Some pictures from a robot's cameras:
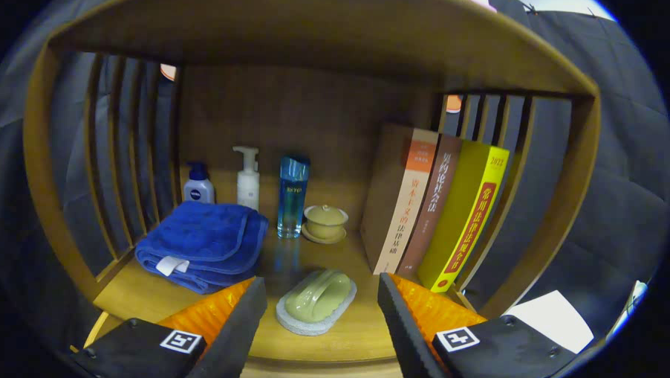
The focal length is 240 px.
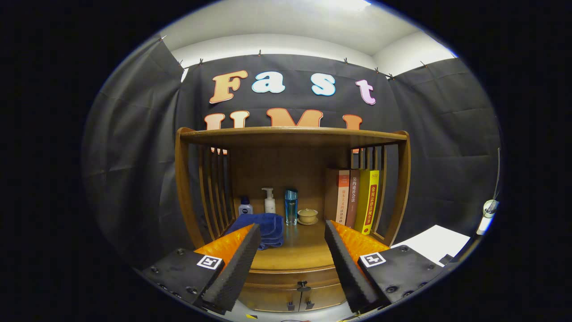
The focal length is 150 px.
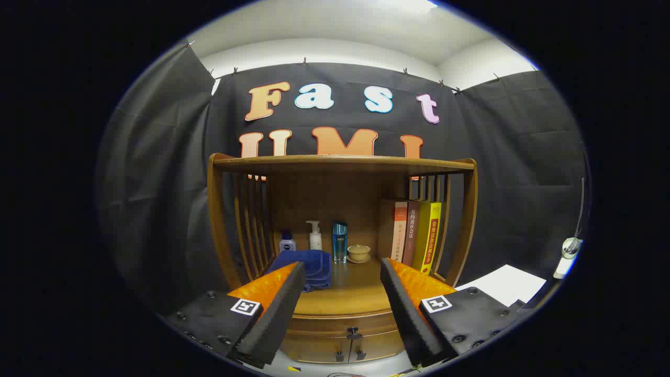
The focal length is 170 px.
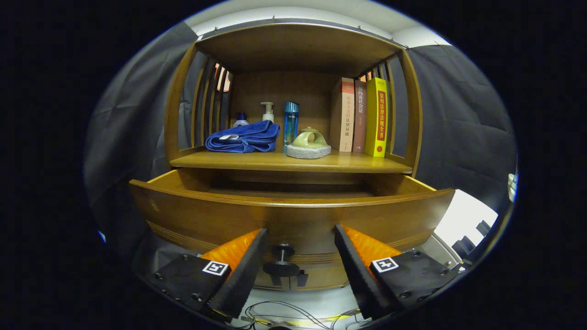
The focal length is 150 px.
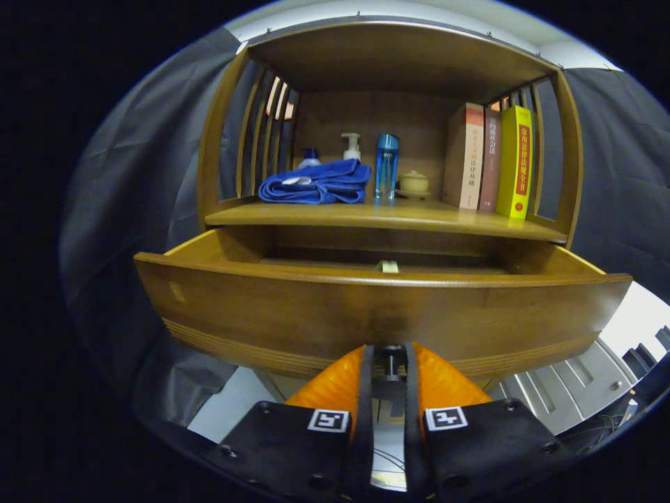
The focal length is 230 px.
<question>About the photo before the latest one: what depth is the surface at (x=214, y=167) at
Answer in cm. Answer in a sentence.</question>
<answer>It's about 25.4 cm away.</answer>
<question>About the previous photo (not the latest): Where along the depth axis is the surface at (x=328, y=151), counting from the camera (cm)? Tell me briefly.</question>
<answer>Around 36.4 cm.</answer>
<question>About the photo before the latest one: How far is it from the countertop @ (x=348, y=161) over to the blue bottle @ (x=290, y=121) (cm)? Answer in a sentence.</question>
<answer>They're about 31.9 cm apart.</answer>
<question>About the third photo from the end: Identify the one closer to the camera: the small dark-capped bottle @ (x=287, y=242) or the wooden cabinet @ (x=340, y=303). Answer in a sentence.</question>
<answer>The closer one is the wooden cabinet.</answer>
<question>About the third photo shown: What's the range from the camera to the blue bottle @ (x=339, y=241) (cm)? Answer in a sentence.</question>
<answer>The blue bottle @ (x=339, y=241) sits about 60.3 cm away.</answer>
